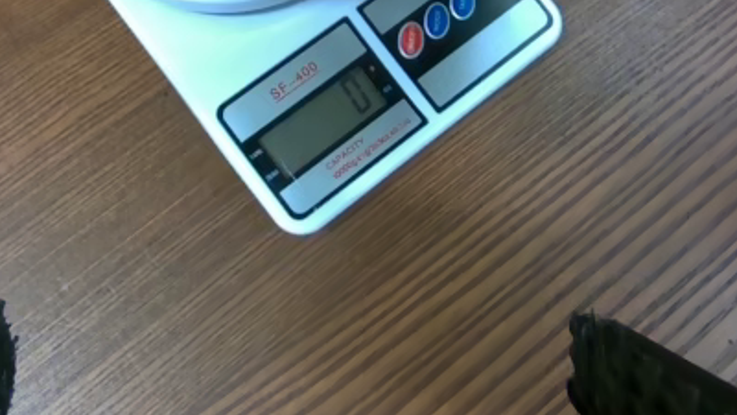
Q: From the fingertips, how far forward (along the gripper axis) is the display? Tell me briefly.
A: 155 mm from the fingertips.
Q: Where's the display relative to the claw, left or right? Answer in a sentence.
A: It's right for the display.
Q: If the jaws kept going straight ahead, would they pass within 29 mm of the scale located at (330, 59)? Reply YES or NO.
A: YES
